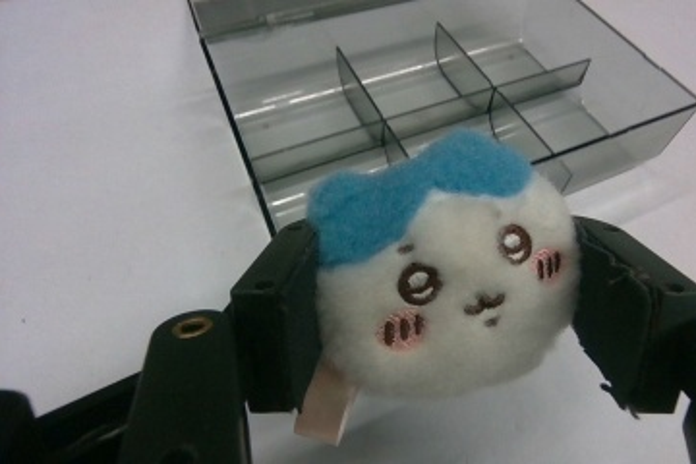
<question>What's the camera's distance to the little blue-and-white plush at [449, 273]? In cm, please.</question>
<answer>7.4</answer>
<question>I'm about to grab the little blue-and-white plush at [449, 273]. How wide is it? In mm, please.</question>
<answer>50</answer>
